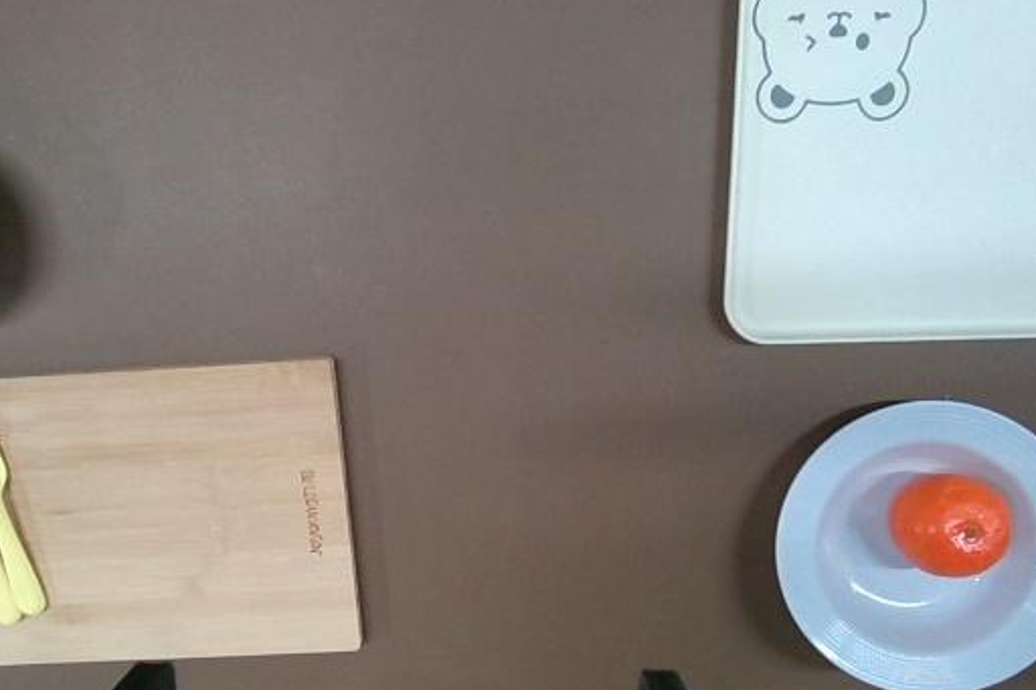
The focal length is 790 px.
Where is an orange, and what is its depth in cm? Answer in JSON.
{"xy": [952, 525], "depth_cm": 55.5}
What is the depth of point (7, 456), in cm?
59.6
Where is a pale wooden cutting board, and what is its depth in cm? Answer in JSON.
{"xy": [179, 494], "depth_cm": 60.1}
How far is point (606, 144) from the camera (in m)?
0.549
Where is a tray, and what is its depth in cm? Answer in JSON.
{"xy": [917, 191], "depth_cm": 55.2}
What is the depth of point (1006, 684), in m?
0.651
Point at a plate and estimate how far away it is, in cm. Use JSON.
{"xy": [917, 632], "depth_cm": 62.1}
